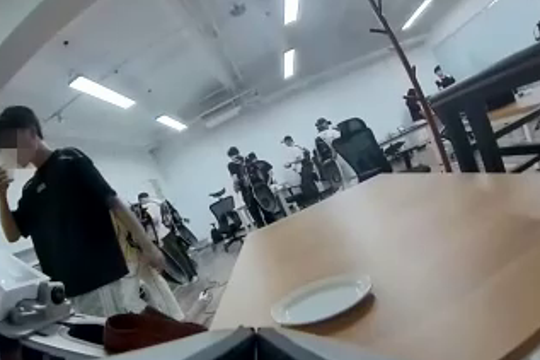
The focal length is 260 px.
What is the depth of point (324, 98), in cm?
487.8
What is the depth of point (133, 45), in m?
2.710
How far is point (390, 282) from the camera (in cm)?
35.3
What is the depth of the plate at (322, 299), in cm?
39.7
